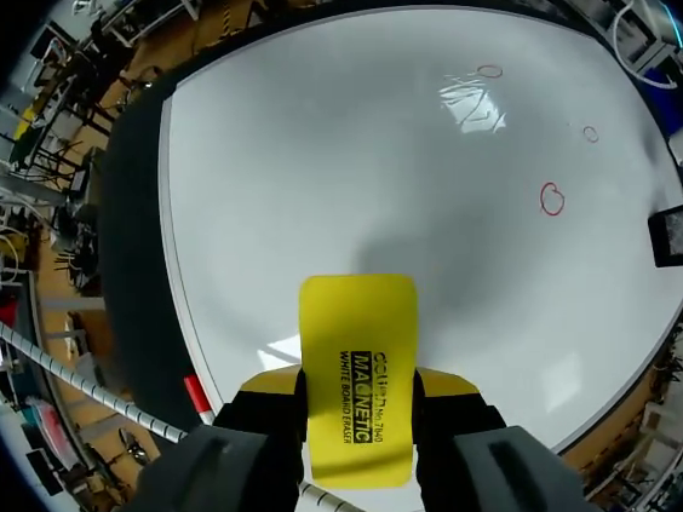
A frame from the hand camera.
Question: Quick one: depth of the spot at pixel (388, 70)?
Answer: 7.9 inches

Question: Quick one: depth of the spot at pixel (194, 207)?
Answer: 8.2 inches

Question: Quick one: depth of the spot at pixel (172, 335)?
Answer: 7.8 inches

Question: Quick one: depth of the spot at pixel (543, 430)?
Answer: 5.7 inches

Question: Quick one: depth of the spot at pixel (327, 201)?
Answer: 7.6 inches

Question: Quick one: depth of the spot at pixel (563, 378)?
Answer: 5.9 inches

